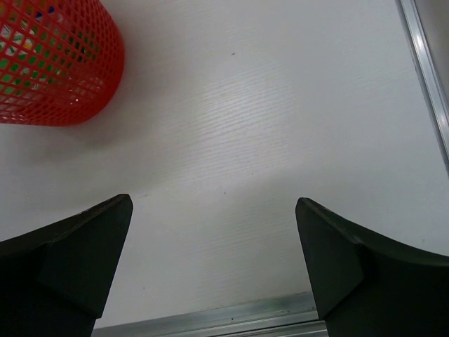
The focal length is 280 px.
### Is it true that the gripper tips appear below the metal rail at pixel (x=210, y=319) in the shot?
No

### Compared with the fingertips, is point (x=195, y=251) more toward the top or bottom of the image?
Bottom

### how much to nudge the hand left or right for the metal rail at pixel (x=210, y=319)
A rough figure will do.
Left: 11 mm

